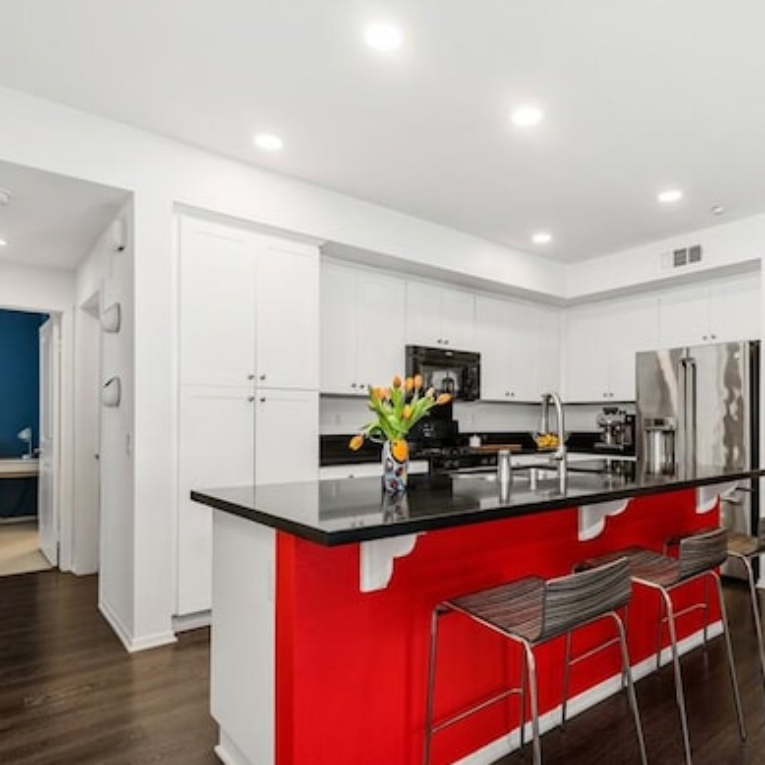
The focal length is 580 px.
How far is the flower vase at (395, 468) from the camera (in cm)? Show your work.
Edge pixels: (395, 441), (395, 496)
Real size ≈ 19.6 cm
Apparent size = 496 − 441 = 55 px
Distance = focal length × real size ÷ apparent size = 580 × 19.6 ÷ 55 = 206.7 cm
